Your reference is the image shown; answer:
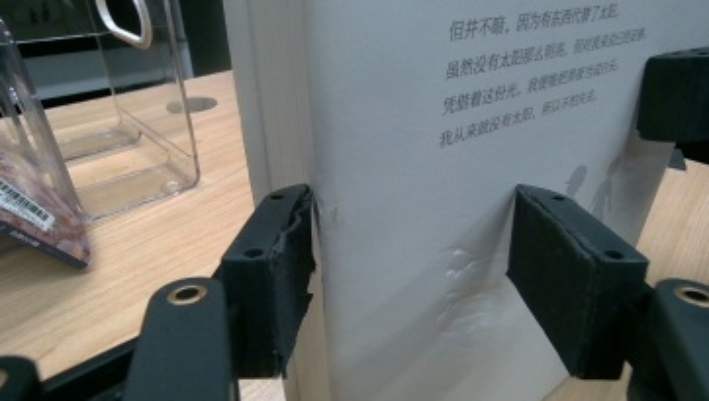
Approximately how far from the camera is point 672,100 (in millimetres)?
124

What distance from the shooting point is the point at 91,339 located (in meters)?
0.206

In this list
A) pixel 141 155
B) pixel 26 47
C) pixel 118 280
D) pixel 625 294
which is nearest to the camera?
pixel 625 294

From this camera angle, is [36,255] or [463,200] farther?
[36,255]

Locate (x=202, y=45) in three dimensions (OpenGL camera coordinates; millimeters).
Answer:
(-757, 774, -2137)

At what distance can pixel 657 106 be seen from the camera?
0.125 m

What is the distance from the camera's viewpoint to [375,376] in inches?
3.87

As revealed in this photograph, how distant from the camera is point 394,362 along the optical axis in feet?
0.328

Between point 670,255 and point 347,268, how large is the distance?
280 mm

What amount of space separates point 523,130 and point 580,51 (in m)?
0.024

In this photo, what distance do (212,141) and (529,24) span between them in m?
0.347

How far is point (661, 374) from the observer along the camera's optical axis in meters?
0.060

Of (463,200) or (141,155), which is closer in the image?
(463,200)

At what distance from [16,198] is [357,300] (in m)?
0.220

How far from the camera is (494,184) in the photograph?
95mm

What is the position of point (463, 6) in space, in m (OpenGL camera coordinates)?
(0.019, 0.035, -0.074)

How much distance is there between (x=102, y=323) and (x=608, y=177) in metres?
0.232

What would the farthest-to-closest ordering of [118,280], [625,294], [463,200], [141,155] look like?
[141,155]
[118,280]
[463,200]
[625,294]

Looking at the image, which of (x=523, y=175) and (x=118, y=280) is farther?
(x=118, y=280)

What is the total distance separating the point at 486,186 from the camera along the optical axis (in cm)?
9.4

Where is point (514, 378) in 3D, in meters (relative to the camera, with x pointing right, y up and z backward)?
(0.060, -0.067, -0.157)

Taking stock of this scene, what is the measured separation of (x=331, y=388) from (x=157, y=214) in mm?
238

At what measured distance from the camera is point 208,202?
1.001ft
